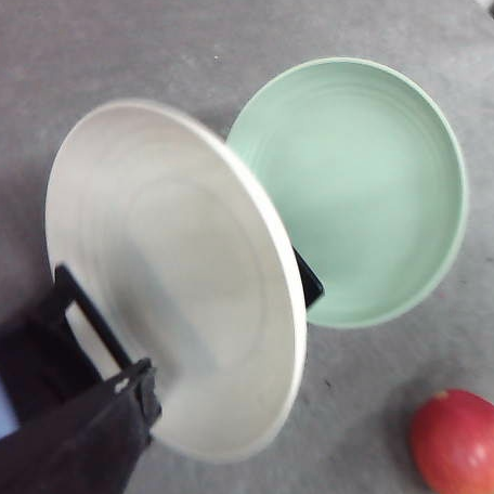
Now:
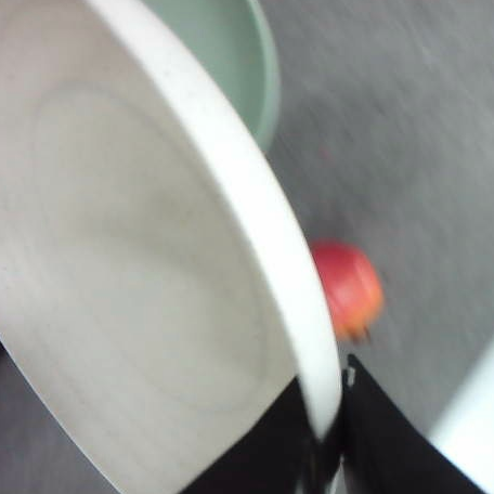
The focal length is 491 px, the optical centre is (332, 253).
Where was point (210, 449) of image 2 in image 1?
out of view
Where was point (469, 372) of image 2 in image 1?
out of view
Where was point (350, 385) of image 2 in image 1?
on the gripper
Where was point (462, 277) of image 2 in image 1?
out of view
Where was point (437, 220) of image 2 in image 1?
out of view
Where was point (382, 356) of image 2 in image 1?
out of view
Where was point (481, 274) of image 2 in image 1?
out of view
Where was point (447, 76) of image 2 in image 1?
out of view
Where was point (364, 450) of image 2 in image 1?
on the gripper
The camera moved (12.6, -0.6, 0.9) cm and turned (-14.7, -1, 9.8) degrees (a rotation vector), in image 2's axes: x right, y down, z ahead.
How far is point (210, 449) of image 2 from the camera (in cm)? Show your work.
In image 1: out of view, so can't triangulate
Depth by eye ≈ 15.6 cm
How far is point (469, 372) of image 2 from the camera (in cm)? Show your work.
In image 1: out of view, so can't triangulate
Depth by eye ≈ 46.3 cm
